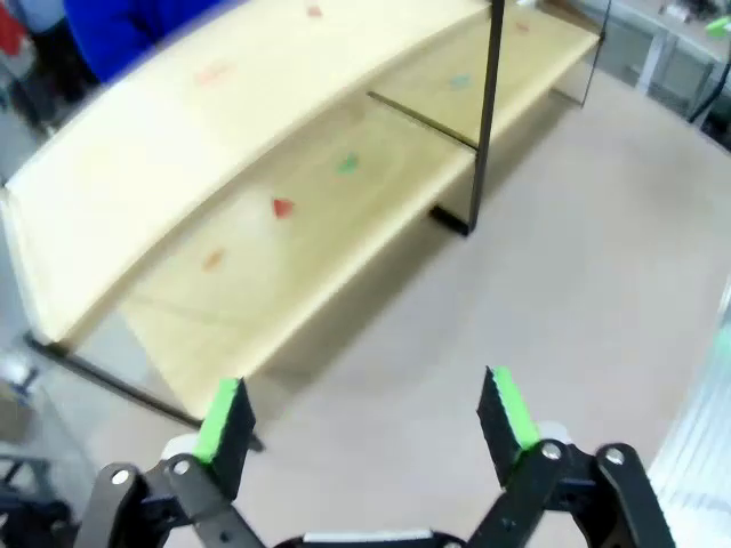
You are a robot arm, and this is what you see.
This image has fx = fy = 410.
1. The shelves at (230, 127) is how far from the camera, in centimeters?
22.4 cm.
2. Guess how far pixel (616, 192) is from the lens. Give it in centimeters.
58.9 cm.
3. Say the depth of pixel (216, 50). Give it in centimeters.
27.3 cm.
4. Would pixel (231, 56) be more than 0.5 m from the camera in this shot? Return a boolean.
False
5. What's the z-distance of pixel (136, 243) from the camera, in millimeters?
193 mm.
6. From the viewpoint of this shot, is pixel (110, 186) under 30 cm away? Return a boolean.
True
